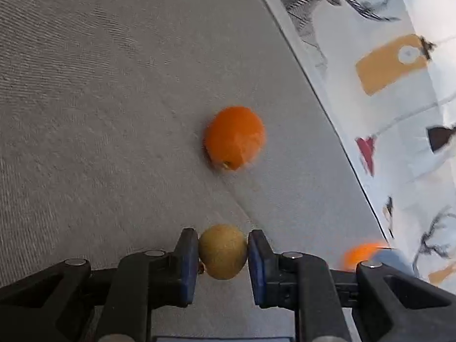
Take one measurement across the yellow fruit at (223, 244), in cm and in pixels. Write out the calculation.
Physical size ~ 2.3 cm
Edge pixels: (223, 224), (223, 279)
Size in pixels = 279 - 224 = 55 px
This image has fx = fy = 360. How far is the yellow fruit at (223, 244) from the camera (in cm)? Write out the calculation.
Depth = focal length * physical size / size in pixels = 360 * 2.3 / 55 = 15.1 cm
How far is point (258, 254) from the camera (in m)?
0.119
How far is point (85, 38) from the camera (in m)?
0.154
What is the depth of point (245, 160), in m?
0.210
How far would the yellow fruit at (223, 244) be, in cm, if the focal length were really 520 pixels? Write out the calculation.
Depth = focal length * physical size / size in pixels = 520 * 2.3 / 55 = 21.7 cm
